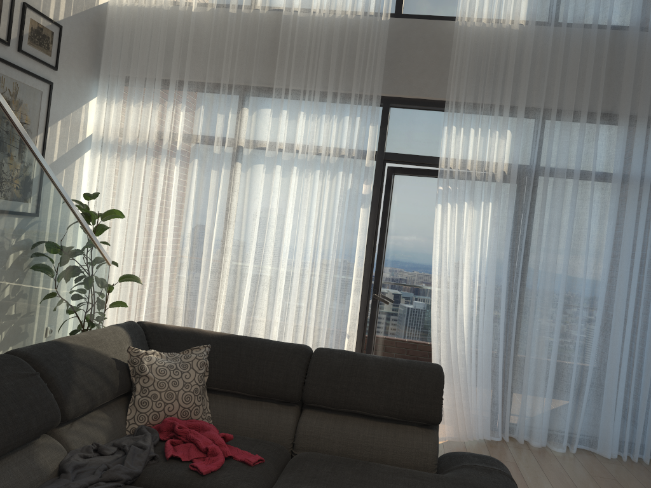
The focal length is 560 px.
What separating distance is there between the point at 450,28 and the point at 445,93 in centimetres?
50

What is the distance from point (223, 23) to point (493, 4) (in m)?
2.10

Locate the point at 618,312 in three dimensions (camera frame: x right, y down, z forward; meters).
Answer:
(2.06, 0.48, 3.96)

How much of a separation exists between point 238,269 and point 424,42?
89.9 inches

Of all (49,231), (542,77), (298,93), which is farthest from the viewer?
(298,93)

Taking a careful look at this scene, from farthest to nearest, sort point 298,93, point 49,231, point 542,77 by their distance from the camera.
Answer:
point 298,93, point 542,77, point 49,231

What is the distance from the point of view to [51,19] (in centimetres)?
402

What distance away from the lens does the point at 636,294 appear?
408 cm

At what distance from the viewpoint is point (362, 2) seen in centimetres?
429

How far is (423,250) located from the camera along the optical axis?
4.61 m

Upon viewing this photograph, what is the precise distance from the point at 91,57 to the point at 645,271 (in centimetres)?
452

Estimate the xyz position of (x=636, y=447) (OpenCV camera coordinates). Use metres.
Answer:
(2.18, 1.42, 3.94)

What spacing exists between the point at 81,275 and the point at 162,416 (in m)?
0.83

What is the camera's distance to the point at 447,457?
8.72 feet

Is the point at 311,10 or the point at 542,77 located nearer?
the point at 542,77

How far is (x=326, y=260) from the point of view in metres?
4.40

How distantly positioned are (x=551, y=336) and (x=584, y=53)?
2048 mm

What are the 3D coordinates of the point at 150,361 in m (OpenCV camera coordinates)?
(-0.78, 0.53, 2.52)

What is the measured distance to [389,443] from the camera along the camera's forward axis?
8.21 feet

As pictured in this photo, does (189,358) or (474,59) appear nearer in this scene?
(189,358)

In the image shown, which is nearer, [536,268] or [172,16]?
[536,268]

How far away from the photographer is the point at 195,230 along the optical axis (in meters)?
4.46

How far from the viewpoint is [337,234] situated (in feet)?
14.0
